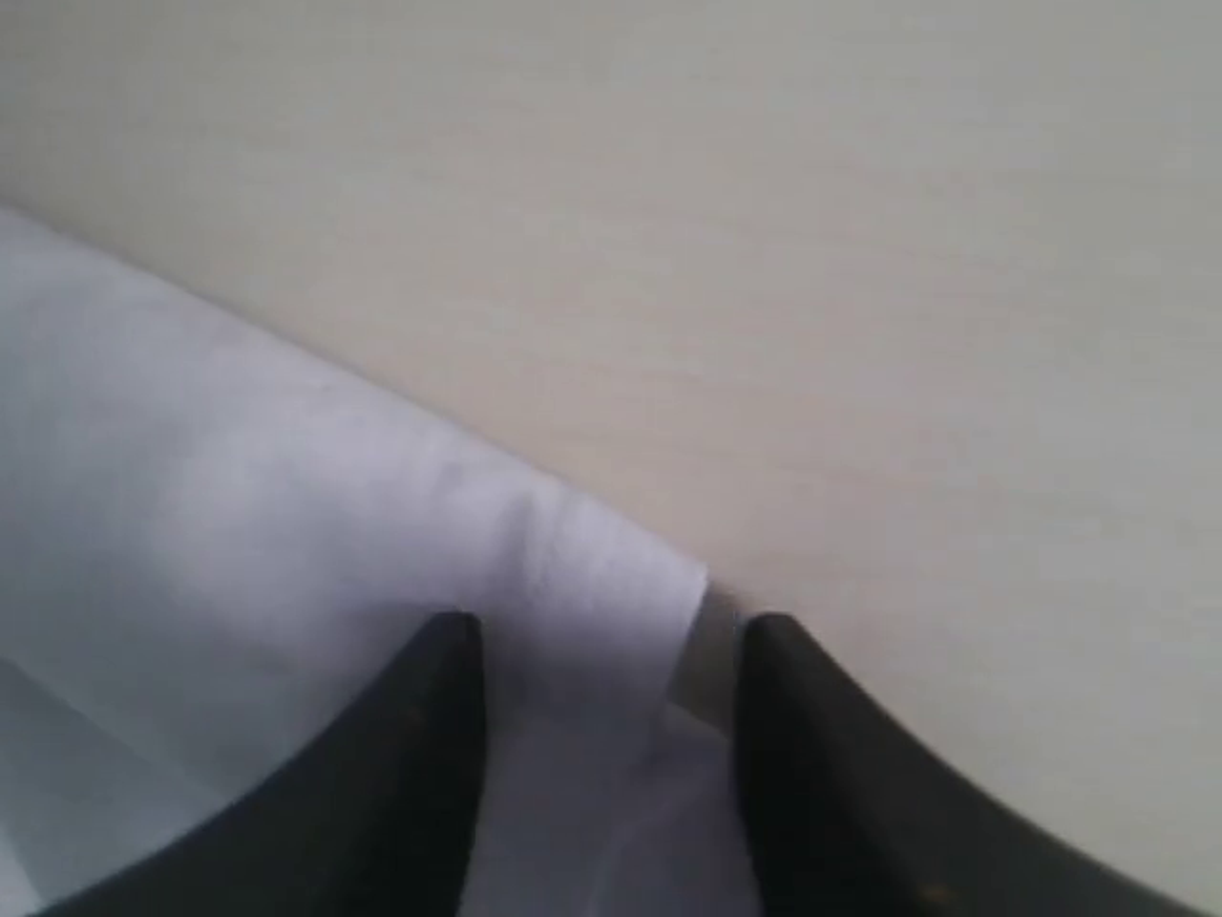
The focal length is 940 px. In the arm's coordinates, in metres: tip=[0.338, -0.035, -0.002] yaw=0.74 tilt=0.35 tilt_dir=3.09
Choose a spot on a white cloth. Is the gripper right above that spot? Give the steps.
White cloth: at (249, 497)
Spot straight below the gripper: (605, 670)
Gap right in the picture: about -0.051 m
Gap up in the picture: about 0.020 m
Picture right, in the arm's axes = (cos(yaw), sin(yaw)) = (cos(0.74), sin(0.74)) = (0.738, 0.674)
Picture up, in the arm's axes = (-sin(yaw), cos(yaw)) = (-0.674, 0.738)
Move = gap right * picture right + gap up * picture up = -0.051 * (0.738, 0.674) + 0.020 * (-0.674, 0.738) = (-0.051, -0.020) m
New position = tip + move = (0.338, -0.035) + (-0.051, -0.020) = (0.287, -0.055) m
Length of the move = sqrt((-0.051)^2 + (-0.020)^2) = 0.055 m
Lined up (within 0.02 m)? 0.055 >= 0.02, so no
